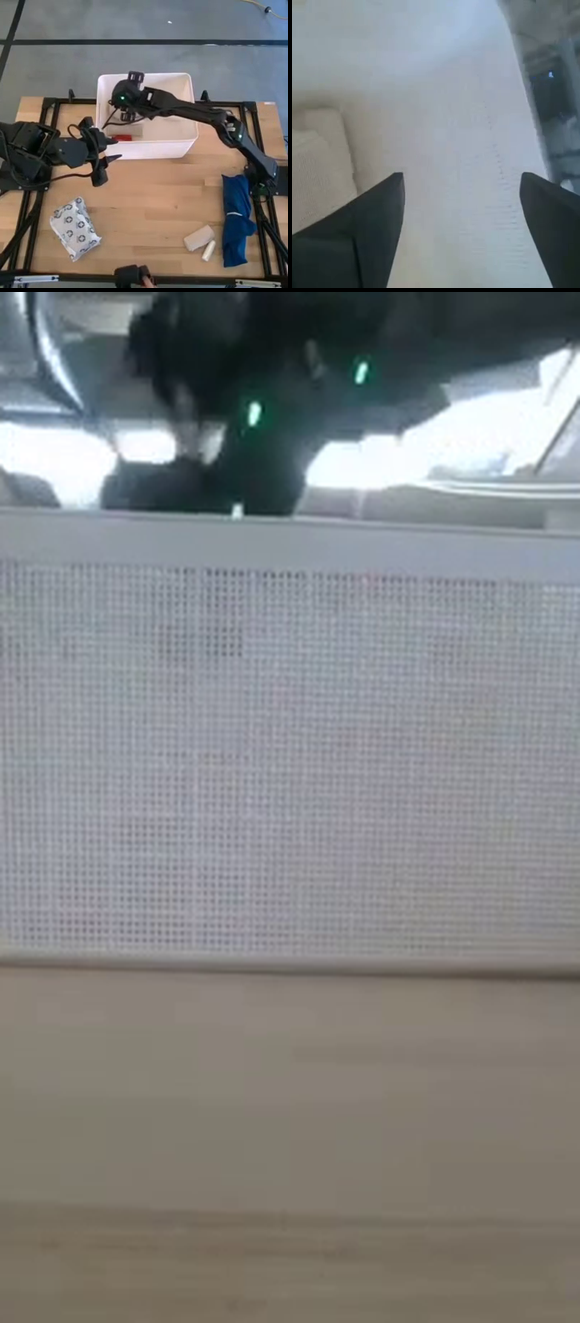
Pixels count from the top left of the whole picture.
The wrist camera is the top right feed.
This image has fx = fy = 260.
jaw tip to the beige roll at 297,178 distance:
168mm.
